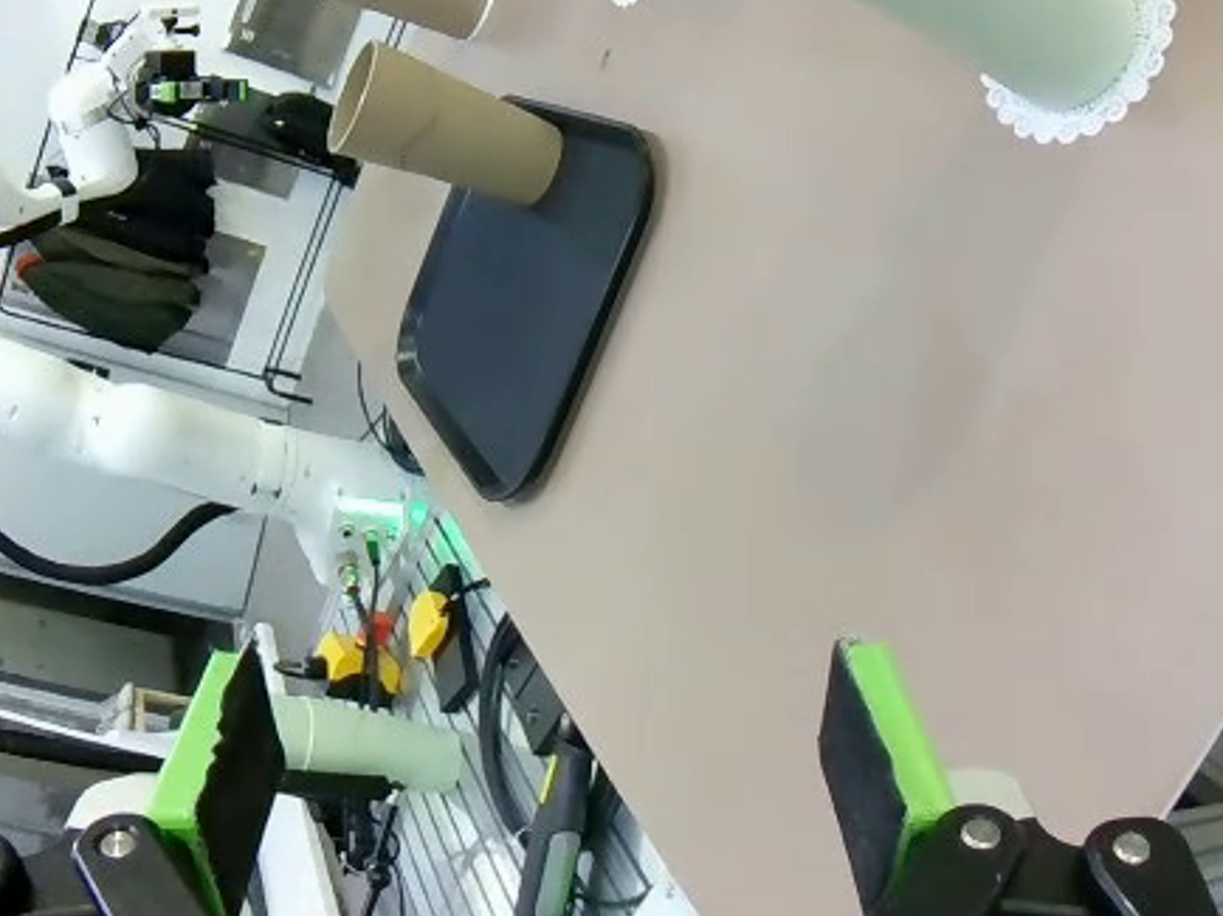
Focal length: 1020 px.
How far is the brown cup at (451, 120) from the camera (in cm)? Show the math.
Physical span ≈ 7.1 cm
Opposite edges: (433, 176), (464, 82)
Apparent span = √((464 − 433)² + (176 − 82)²) = 99 px
Depth = focal length × physical span / apparent span = 1020 × 7.1 / 99 = 73.2 cm
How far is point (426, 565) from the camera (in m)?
1.14
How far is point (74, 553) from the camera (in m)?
4.48
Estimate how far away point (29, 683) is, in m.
5.25
